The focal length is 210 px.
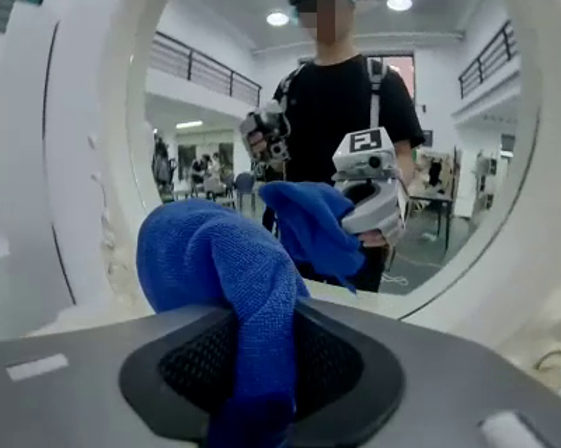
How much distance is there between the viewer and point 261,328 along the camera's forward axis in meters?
0.094

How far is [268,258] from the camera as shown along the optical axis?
0.333 ft

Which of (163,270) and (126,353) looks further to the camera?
(163,270)

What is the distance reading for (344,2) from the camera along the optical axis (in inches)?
16.37

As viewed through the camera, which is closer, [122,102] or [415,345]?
[415,345]

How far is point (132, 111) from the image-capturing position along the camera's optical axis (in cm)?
24.9

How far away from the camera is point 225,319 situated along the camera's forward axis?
0.088m

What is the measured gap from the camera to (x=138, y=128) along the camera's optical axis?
0.863ft

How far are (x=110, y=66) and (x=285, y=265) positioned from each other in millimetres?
354

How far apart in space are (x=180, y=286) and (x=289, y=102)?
70.1cm

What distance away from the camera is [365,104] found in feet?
1.798

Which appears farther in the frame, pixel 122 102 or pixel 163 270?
pixel 122 102

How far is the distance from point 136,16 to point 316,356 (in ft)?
1.413

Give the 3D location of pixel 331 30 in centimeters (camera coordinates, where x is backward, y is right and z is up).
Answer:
(-48.4, 17.2, 59.0)

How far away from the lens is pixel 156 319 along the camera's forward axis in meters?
0.071

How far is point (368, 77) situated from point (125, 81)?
2.086 ft

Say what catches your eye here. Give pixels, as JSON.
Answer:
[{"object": "oval vanity mirror", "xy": [240, 9]}]

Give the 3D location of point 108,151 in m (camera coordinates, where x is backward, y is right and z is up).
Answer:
(-0.237, -0.246, 0.095)
